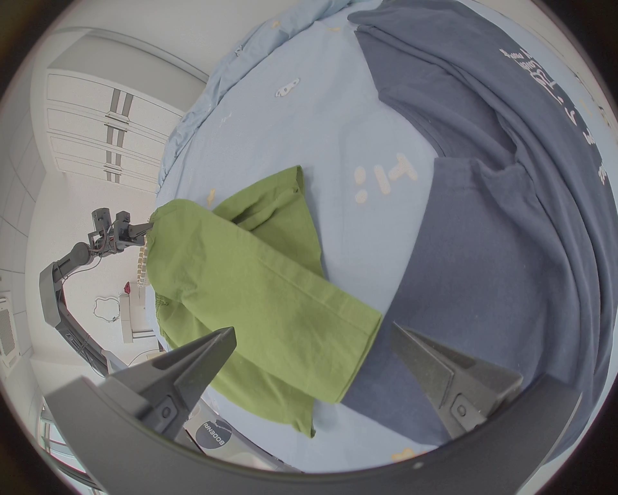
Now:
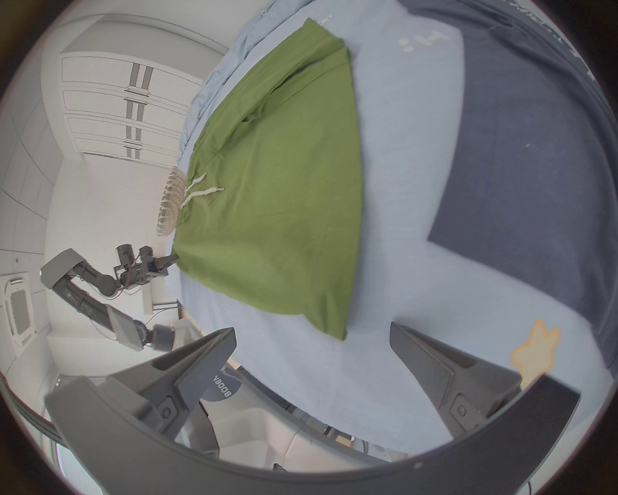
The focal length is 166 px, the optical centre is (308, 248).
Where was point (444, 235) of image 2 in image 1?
[348, 397]
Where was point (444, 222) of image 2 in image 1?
[348, 391]
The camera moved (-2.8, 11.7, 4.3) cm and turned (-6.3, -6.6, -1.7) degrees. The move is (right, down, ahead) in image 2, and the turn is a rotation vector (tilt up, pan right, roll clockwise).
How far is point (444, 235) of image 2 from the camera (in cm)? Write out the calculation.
Match in image 1: (348, 397)
Lens distortion: too large to triangulate
Estimated depth ≈ 7.1 cm
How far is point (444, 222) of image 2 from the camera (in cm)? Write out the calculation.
Match in image 1: (348, 391)
Lens distortion: too large to triangulate
Estimated depth ≈ 7.0 cm
